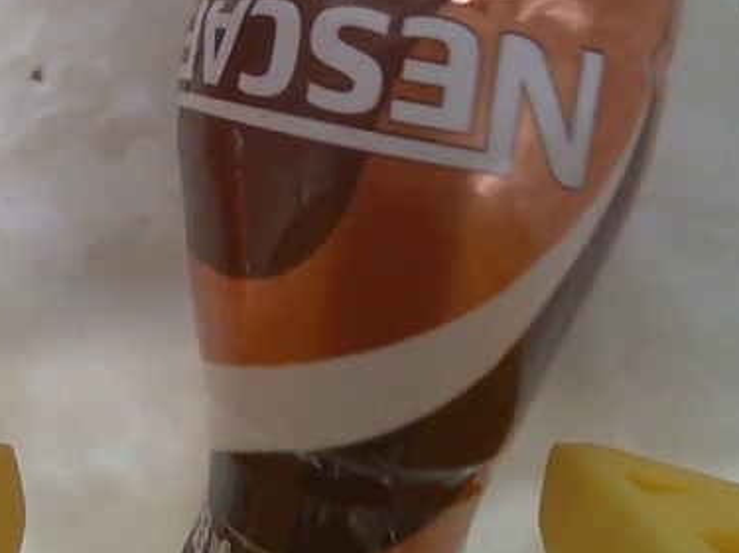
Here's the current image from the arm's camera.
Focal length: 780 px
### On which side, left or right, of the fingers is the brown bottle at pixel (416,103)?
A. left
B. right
B

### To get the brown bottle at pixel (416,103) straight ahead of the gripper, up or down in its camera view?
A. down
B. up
B

